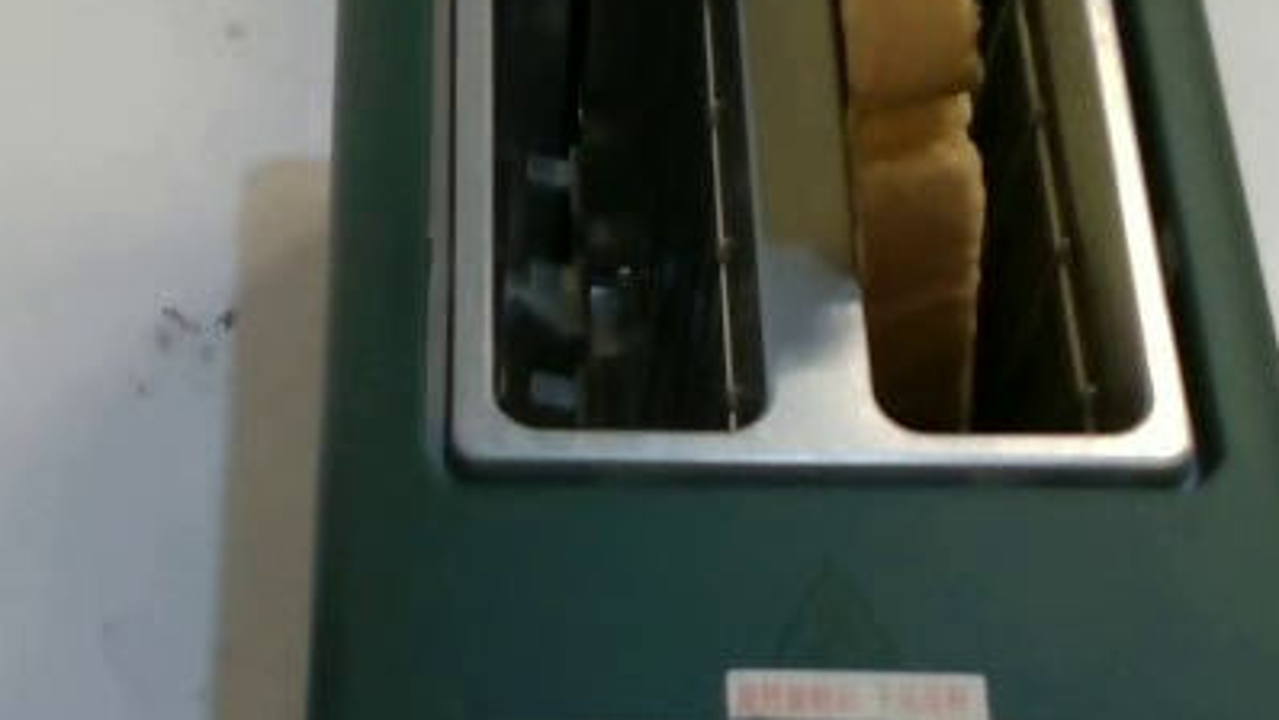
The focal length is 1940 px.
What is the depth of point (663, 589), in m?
0.226
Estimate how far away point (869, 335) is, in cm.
25.4
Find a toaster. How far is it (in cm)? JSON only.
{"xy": [670, 602], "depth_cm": 22.5}
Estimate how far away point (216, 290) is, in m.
0.431
